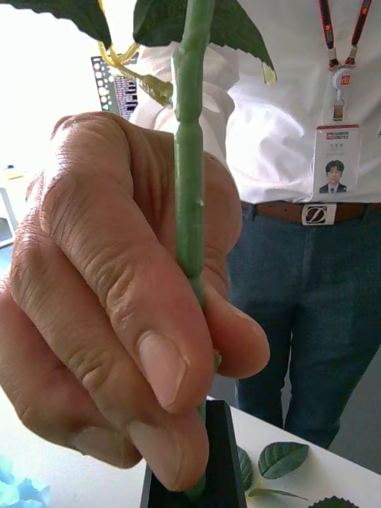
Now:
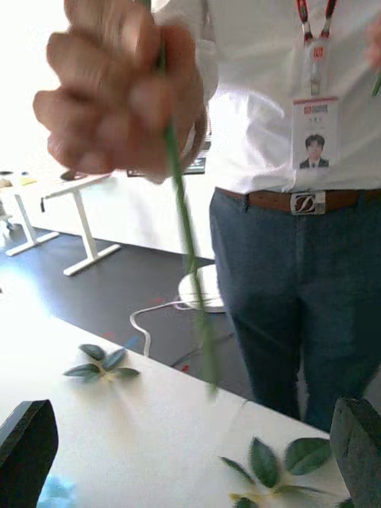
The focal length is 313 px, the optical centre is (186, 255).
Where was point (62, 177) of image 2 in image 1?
hidden
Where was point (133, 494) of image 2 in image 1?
[108, 497]
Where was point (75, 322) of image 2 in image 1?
hidden
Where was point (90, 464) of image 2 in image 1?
[65, 466]
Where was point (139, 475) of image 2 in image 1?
[114, 478]
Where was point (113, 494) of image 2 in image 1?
[88, 496]
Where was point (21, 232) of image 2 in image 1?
[6, 227]
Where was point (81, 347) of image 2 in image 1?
hidden
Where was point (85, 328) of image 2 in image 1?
hidden
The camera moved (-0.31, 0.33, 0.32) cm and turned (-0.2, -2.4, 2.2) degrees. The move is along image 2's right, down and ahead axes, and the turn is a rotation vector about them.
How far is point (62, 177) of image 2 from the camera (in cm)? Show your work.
Same point in image 1: hidden, so can't triangulate
Depth ~ 272.2 cm
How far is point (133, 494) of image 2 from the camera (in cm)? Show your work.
Same point in image 1: (108, 497)
Lens distortion: too large to triangulate
Depth ~ 35.3 cm
